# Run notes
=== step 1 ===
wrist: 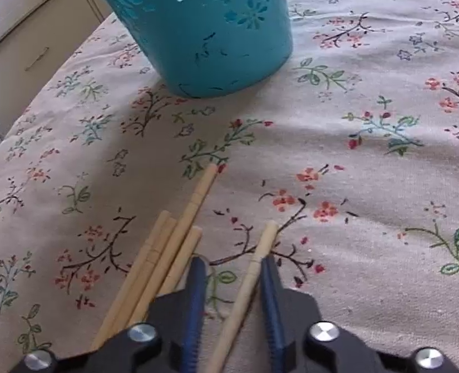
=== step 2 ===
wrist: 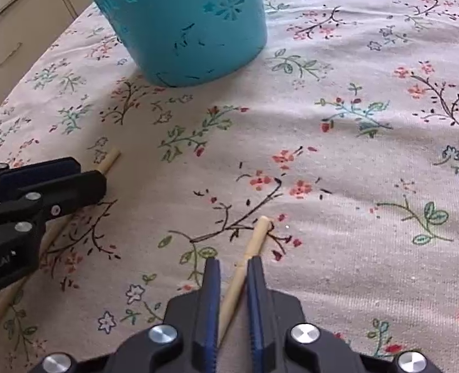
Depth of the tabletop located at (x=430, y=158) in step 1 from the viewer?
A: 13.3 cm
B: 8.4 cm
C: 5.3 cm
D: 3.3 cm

A

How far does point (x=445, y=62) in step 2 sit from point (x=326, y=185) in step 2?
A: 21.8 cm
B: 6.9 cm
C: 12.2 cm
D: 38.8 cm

C

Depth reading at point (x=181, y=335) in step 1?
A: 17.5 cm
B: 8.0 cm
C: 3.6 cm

B

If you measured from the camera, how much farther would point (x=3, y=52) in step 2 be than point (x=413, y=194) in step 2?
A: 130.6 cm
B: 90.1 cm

B

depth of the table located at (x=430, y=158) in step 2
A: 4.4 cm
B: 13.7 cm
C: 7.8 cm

B

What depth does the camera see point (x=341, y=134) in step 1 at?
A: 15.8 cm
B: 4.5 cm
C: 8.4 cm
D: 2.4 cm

A

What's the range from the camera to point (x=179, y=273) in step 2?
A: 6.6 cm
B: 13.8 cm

B

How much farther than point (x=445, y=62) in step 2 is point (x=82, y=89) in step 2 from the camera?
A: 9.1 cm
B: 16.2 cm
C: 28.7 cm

A

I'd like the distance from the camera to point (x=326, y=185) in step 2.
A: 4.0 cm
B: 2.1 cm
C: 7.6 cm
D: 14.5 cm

D

